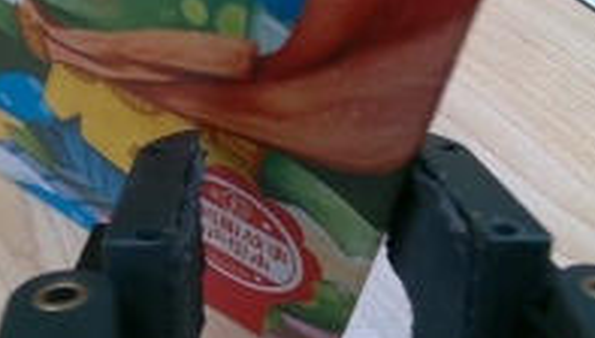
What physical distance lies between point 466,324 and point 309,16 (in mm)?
39

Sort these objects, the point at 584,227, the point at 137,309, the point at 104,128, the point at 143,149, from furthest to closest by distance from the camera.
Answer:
the point at 584,227 > the point at 104,128 > the point at 143,149 > the point at 137,309

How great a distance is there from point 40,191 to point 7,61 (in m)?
0.05

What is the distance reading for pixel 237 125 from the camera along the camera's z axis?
0.09 m

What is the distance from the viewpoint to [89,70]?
0.10 m

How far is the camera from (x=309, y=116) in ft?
0.28

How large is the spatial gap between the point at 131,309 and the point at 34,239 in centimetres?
9.3

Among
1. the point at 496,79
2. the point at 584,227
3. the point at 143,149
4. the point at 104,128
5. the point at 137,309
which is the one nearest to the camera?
the point at 137,309

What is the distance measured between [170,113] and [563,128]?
142 mm

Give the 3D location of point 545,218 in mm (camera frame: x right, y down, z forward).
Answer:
(64, 13, 177)

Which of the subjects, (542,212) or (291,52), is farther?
(542,212)

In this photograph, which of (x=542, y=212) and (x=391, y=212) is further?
(x=542, y=212)

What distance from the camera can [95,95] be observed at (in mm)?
104

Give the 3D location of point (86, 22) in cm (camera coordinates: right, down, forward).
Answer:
(-3.1, -2.1, 9.2)

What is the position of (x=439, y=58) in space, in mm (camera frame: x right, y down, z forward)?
(15, -12, 72)

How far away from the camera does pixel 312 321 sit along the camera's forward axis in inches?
4.60

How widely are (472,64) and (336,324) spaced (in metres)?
0.13

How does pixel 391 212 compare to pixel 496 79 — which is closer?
pixel 391 212

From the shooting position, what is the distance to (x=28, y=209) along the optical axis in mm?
156

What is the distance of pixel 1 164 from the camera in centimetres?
15.7

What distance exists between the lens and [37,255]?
14.9cm

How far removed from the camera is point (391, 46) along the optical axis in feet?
0.24

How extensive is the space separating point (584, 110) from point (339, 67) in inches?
5.95
